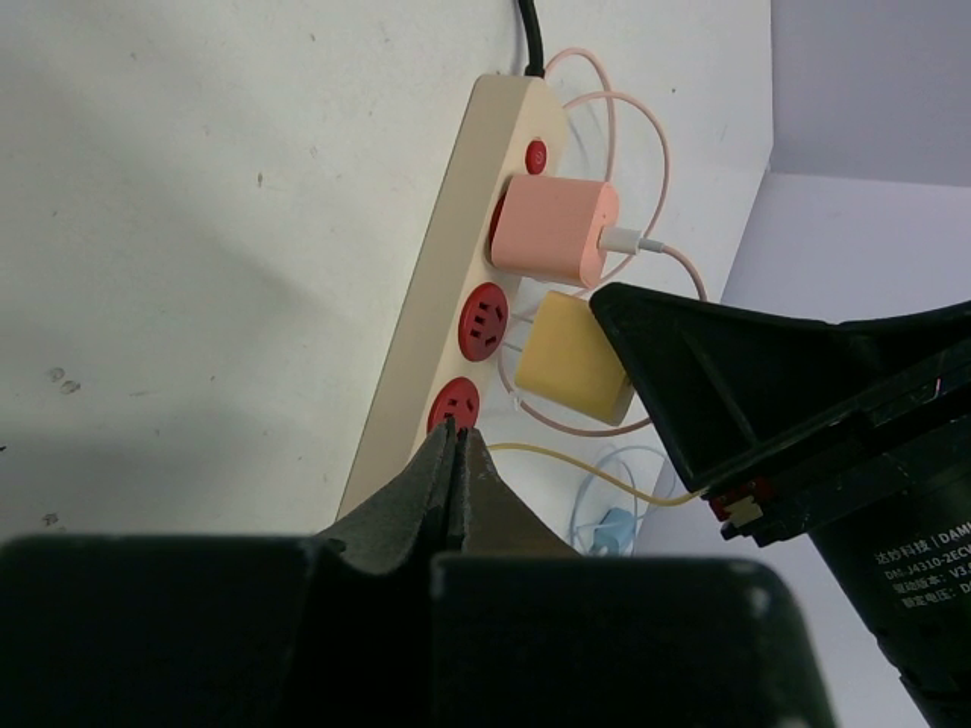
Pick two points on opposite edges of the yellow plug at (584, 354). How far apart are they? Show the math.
True size ≈ 3.3 cm
Edges: (563, 406), (597, 324)
Apparent size = √((597 - 563)² + (406 - 324)²) = 89 px
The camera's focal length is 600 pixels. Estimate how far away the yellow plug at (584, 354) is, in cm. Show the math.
Depth = focal length · true size / apparent size = 600 · 3.3 / 89 = 22.2 cm
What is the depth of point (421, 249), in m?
0.268
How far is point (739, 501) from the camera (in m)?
0.176
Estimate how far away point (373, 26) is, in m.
0.216
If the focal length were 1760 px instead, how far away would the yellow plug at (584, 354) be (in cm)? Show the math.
Depth = focal length · true size / apparent size = 1760 · 3.3 / 89 = 65.3 cm
